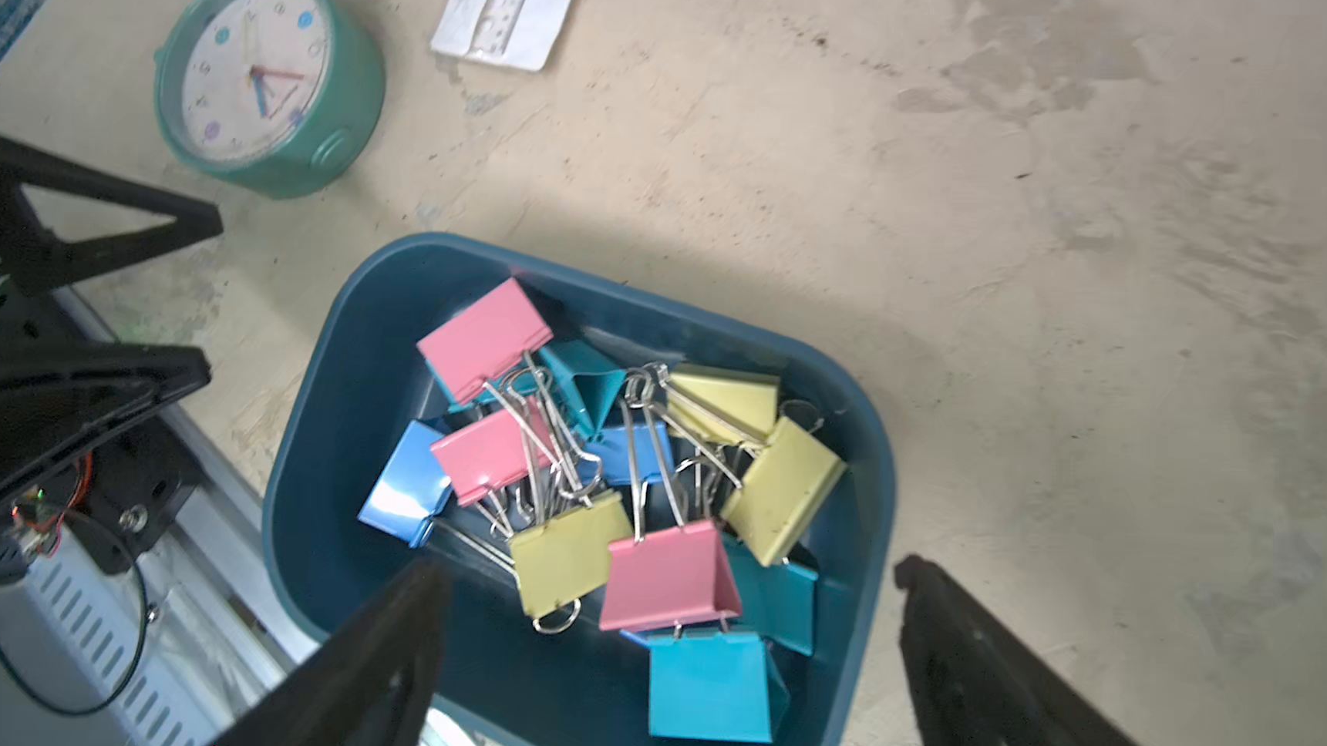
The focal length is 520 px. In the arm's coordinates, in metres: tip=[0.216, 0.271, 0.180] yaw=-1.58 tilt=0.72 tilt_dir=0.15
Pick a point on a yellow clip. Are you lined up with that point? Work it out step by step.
Yellow clip: pixel (796, 469)
Spot straight below the gripper: (720, 506)
Offset right in the picture ≈ 0.034 m
Offset up in the picture ≈ 0.015 m
Picture right, in the arm's axes = (cos(yaw), sin(yaw)) = (cos(-1.58), sin(-1.58)) = (-0.009, -1.000)
Picture up, in the arm's axes = (-sin(yaw), cos(yaw)) = (1.000, -0.009)
Move = offset right × picture right + offset up × picture up = 0.034 × (-0.009, -1.000) + 0.015 × (1.000, -0.009) = (0.015, -0.034) m
Goal = tip + move = (0.216, 0.271) + (0.015, -0.034) = (0.231, 0.237) m
Distance to move = √(0.015² + (-0.034)²) = 0.037 m
Lined up (within 0.02 m)? 0.037 ≥ 0.02, so no
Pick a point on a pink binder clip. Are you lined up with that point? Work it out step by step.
Pink binder clip: pixel (673, 585)
Spot straight below the gripper: (720, 506)
Offset right in the picture ≈ -0.017 m
Offset up in the picture ≈ -0.025 m
Picture right, in the arm's axes = (cos(yaw), sin(yaw)) = (cos(-1.58), sin(-1.58)) = (-0.009, -1.000)
Picture up, in the arm's axes = (-sin(yaw), cos(yaw)) = (1.000, -0.009)
Move = offset right × picture right + offset up × picture up = -0.017 × (-0.009, -1.000) + (-0.025) × (1.000, -0.009) = (-0.025, 0.017) m
Goal = tip + move = (0.216, 0.271) + (-0.025, 0.017) = (0.191, 0.288) m
Distance to move = √((-0.025)² + 0.017²) = 0.030 m
Lined up (within 0.02 m)? 0.030 ≥ 0.02, so no
